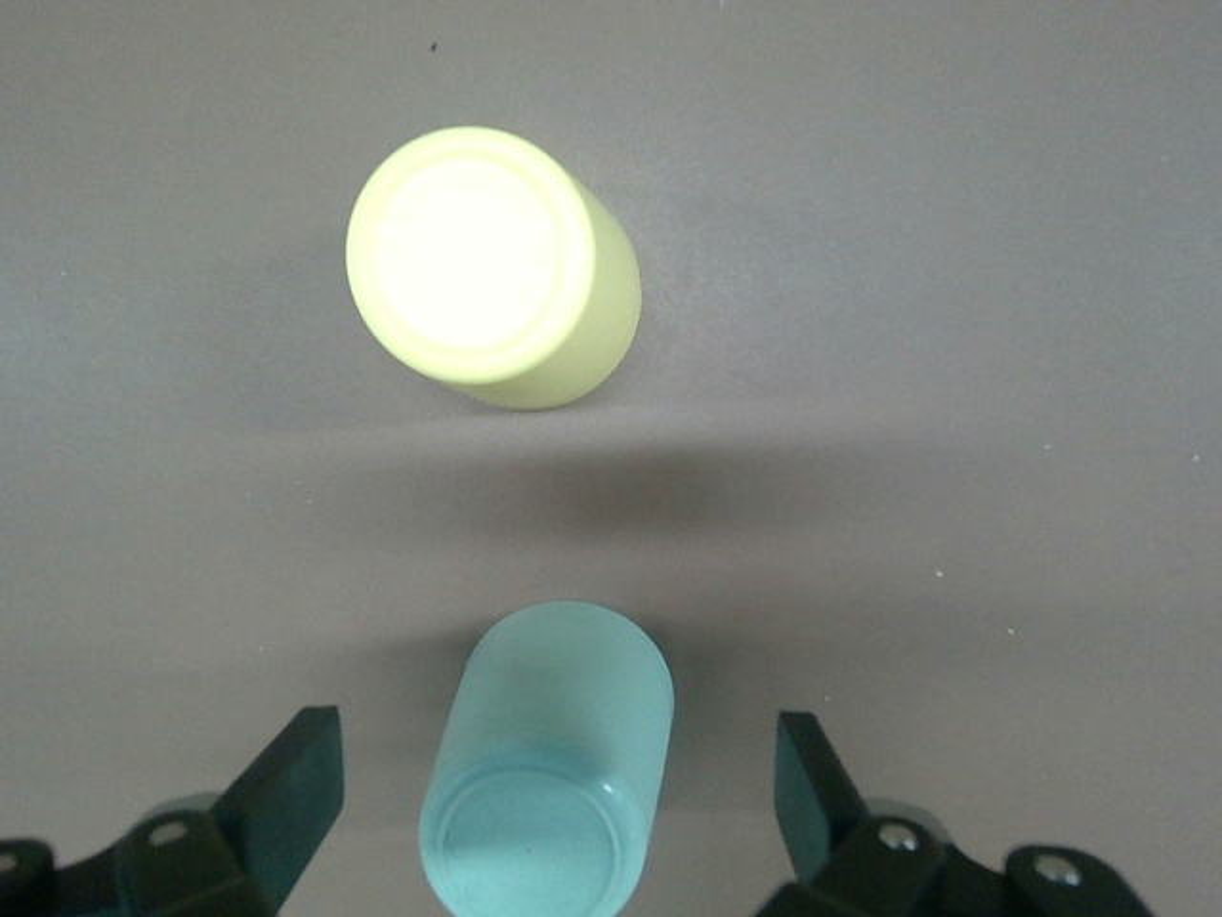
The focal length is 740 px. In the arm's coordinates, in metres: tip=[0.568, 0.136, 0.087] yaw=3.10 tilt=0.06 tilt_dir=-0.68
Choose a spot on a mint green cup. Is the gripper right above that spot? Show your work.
Mint green cup: at (552, 765)
Going straight down, the gripper lands at: (586, 648)
Offset right in the image ≈ -0.005 m
Offset up in the image ≈ -0.012 m
Image right, in the arm's axes = (cos(yaw), sin(yaw)) = (cos(3.10), sin(3.10)) = (-0.999, 0.042)
Image up, in the arm's axes = (-sin(yaw), cos(yaw)) = (-0.042, -0.999)
Move = offset right × image right + offset up × image up = -0.005 × (-0.999, 0.042) + (-0.012) × (-0.042, -0.999) = (0.005, 0.012) m
New position = tip + move = (0.568, 0.136) + (0.005, 0.012) = (0.573, 0.148) m
Length of the move = √(0.005² + 0.012²) = 0.013 m
Lined up (within 0.02 m)? 0.013 < 0.02, so yes
